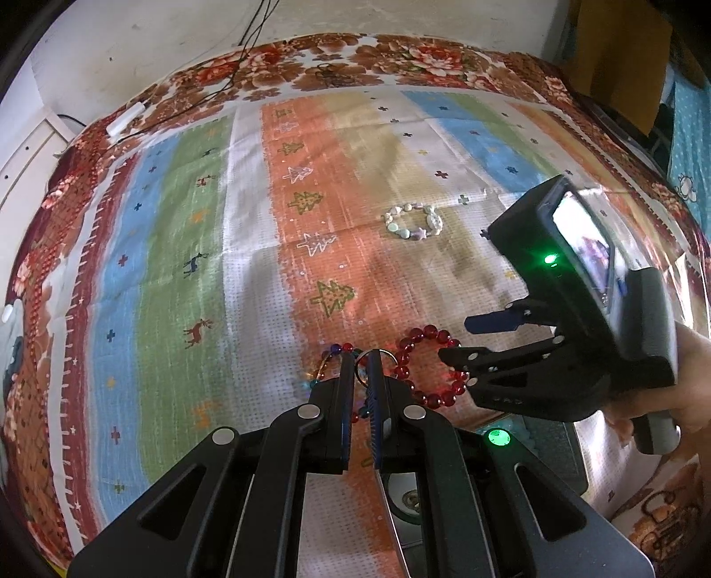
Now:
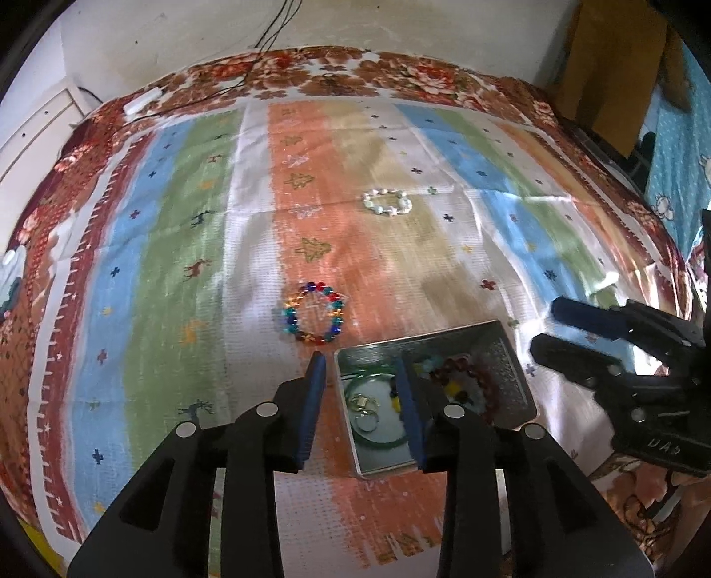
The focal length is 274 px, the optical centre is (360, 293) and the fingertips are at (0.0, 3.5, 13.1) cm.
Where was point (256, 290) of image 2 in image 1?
[271, 359]
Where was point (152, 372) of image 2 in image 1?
[171, 459]
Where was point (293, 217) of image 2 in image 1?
[303, 253]
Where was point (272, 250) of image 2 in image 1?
[282, 303]
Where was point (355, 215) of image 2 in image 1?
[378, 243]
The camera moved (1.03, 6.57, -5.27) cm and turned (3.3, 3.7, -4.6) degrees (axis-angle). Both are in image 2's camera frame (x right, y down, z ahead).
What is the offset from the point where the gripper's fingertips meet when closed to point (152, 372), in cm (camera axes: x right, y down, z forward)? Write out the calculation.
Same point in image 1: (171, 459)
Lens distortion: too large to triangulate
Estimated depth ≈ 19.9 cm
Right of the camera ≈ -20.1 cm
Down from the camera ≈ 7.6 cm
Offset = (right, down, depth) - fingertips = (-20.1, 7.6, 19.9) - (0.0, 3.5, 13.1) = (-20.1, 4.1, 6.8) cm
Between the fingers? no
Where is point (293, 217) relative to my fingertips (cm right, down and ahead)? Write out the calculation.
Same point in image 1: (303, 253)
Lens distortion: too large to triangulate
Estimated depth ≈ 32.9 cm
Right of the camera ≈ -8.4 cm
Down from the camera ≈ -9.7 cm
Offset = (right, down, depth) - fingertips = (-8.4, -9.7, 32.9) - (0.0, 3.5, 13.1) = (-8.4, -13.2, 19.8) cm
Between the fingers? no
